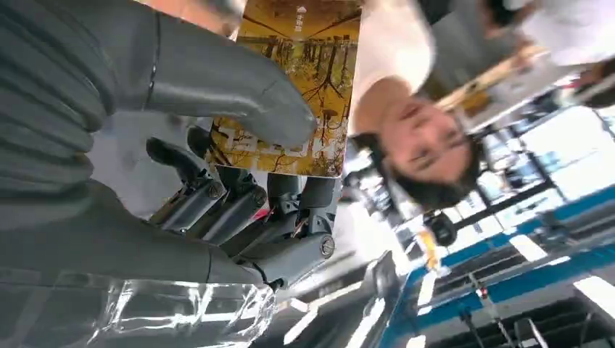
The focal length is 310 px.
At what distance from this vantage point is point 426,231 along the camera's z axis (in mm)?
1749

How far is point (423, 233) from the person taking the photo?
5.751 ft

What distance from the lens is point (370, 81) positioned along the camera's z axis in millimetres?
697

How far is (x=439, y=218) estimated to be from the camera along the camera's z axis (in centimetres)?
177.1

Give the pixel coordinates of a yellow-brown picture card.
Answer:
(297, 79)
